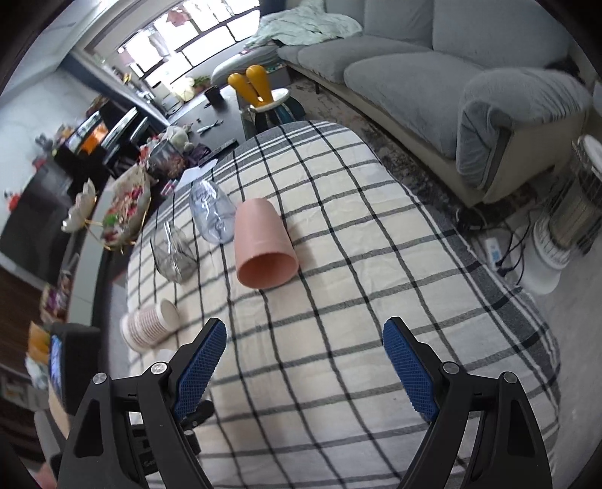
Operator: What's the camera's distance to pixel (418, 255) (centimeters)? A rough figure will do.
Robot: 25
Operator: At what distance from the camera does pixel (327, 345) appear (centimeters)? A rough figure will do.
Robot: 24
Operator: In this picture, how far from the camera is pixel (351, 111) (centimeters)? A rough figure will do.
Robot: 122
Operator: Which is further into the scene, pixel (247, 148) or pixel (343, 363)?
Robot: pixel (247, 148)
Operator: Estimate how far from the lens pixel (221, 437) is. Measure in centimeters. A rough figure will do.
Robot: 22
